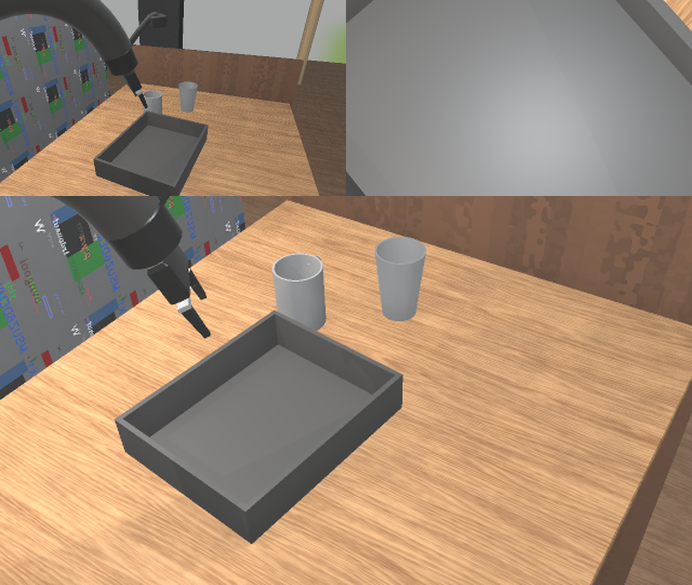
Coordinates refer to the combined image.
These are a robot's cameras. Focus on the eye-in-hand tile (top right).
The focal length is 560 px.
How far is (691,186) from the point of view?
387 mm

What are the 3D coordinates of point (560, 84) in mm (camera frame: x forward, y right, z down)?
(398, 30, -10)

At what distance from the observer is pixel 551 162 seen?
0.39 meters

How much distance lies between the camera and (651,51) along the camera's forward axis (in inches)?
15.57

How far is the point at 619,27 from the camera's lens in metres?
0.40

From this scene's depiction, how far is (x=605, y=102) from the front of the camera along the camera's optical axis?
39.5 cm

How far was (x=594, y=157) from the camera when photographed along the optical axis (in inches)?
15.46

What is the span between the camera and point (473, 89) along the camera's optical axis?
401 mm

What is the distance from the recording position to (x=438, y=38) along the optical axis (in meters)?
0.41

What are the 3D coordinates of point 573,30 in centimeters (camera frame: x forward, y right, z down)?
(40.0, 3.9, -4.9)

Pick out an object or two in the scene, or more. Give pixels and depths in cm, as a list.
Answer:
- bin [518, 114]: 39.8 cm
